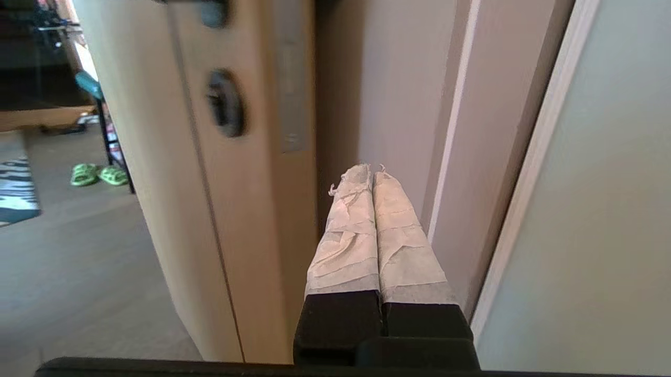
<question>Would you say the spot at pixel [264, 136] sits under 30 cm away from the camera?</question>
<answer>yep</answer>
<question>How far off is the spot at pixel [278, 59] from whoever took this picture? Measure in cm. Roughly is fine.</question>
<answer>22 cm</answer>
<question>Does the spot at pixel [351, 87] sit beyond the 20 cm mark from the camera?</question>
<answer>yep</answer>
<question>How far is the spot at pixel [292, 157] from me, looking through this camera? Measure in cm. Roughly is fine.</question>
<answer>26 cm</answer>
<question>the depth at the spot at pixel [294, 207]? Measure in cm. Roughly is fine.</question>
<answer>28 cm</answer>
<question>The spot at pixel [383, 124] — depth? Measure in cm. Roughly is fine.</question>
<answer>29 cm</answer>
